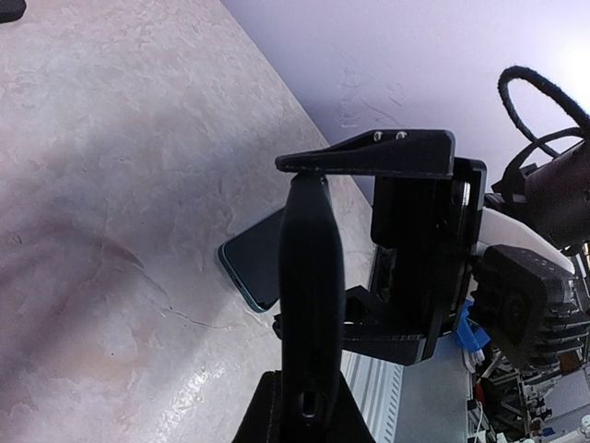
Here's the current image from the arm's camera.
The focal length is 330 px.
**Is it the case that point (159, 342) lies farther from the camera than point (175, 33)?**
no

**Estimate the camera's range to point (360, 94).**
62.4 cm

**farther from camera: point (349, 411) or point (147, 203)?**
point (147, 203)

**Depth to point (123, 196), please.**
22.0 cm

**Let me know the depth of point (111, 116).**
23.7 cm

